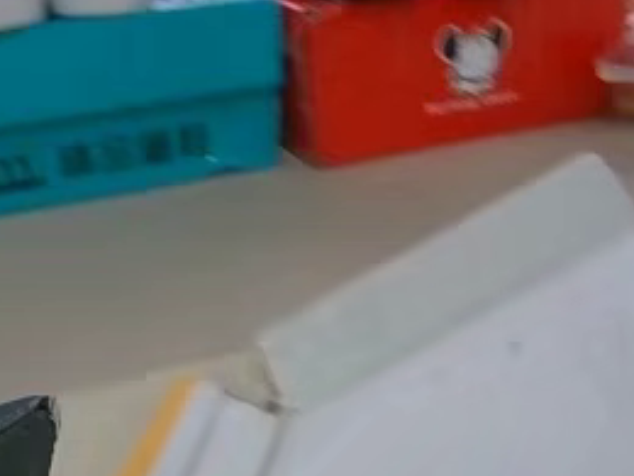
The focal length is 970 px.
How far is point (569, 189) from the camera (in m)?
0.265
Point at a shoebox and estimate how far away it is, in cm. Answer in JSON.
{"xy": [62, 111], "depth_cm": 42.2}
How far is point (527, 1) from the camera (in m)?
0.485
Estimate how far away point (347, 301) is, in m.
0.309
